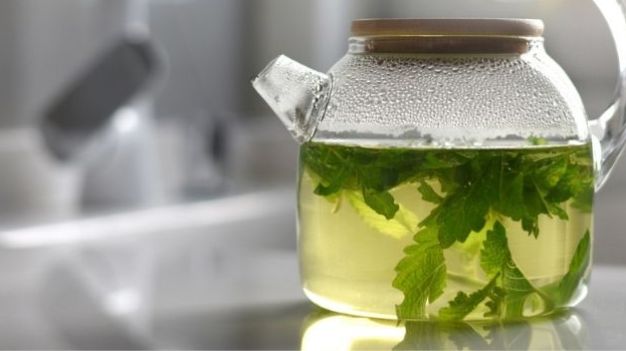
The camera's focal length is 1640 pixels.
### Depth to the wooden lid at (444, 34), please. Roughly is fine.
The wooden lid at (444, 34) has a depth from the camera of 74 cm.

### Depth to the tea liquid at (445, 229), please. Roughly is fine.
The tea liquid at (445, 229) has a depth from the camera of 71 cm.

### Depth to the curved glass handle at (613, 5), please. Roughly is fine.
The curved glass handle at (613, 5) has a depth from the camera of 79 cm.

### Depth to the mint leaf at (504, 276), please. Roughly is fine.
The mint leaf at (504, 276) has a depth from the camera of 72 cm.

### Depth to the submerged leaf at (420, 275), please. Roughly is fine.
The submerged leaf at (420, 275) has a depth from the camera of 71 cm.

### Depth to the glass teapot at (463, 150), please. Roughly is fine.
The glass teapot at (463, 150) has a depth from the camera of 72 cm.

